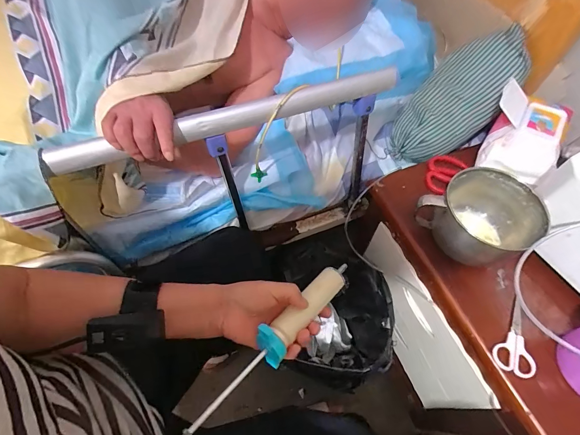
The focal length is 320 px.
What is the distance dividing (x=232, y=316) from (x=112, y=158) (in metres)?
0.256

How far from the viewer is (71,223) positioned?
48.5cm

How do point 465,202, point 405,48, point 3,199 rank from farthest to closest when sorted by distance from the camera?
point 405,48, point 465,202, point 3,199

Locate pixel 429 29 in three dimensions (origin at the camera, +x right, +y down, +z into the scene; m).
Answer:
(0.315, -0.425, 0.712)

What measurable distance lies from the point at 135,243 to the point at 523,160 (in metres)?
0.680

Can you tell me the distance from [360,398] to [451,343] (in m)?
0.391

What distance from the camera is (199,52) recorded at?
51.1 cm

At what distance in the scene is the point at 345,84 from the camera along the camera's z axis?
0.479m

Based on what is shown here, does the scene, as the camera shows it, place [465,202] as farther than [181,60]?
Yes

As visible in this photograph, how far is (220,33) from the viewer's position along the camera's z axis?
66.5cm

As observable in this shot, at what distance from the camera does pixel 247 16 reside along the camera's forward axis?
2.374 feet

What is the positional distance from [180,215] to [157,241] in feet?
0.254

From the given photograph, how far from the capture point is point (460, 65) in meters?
0.633

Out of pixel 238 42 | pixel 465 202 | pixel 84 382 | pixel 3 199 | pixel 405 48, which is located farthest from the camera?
pixel 405 48

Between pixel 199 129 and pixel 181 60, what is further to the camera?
pixel 181 60

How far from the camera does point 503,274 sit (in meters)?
0.507

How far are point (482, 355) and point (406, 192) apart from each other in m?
0.280

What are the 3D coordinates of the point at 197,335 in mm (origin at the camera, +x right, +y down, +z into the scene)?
(-110, 139, 373)

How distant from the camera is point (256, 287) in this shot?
1.268 feet

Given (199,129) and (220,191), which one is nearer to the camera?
(199,129)

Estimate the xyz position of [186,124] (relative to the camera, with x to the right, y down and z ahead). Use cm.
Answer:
(-13.8, -12.5, 42.4)

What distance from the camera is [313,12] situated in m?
0.795

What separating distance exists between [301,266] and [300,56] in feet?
1.553
